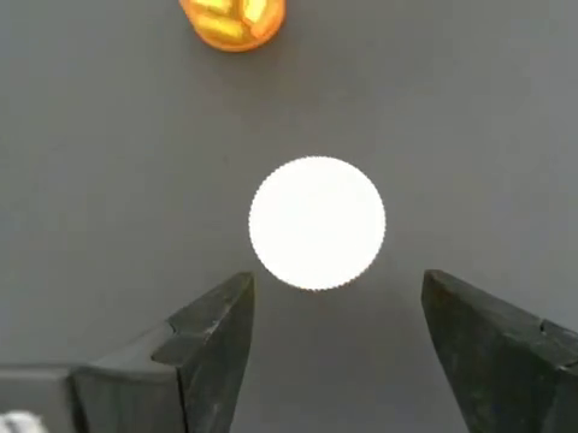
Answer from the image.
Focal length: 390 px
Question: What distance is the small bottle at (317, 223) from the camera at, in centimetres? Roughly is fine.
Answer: 8

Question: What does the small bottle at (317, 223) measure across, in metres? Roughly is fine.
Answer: 0.03

